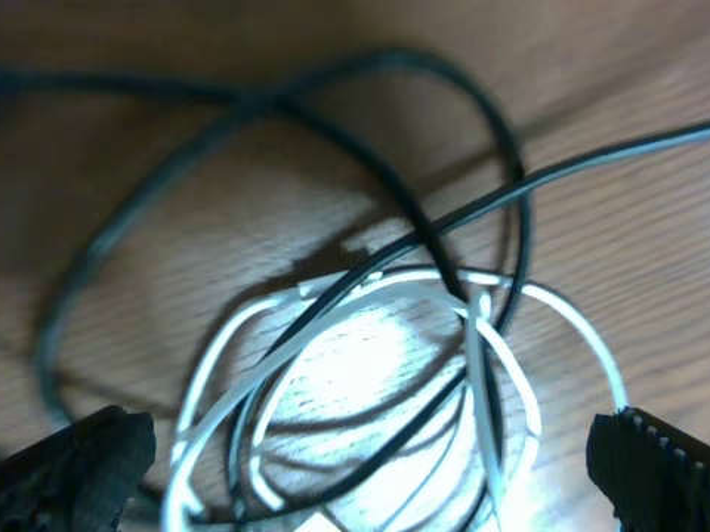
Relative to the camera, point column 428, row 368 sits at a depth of 15.3 cm.
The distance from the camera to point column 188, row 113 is 11.8 cm.
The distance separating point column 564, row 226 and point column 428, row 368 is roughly 6.2 cm.
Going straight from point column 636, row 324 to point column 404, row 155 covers 10.7 cm.
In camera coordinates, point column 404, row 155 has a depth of 13.2 cm.
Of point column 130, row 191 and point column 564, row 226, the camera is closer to point column 130, row 191.
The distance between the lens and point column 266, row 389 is 14.4 cm.
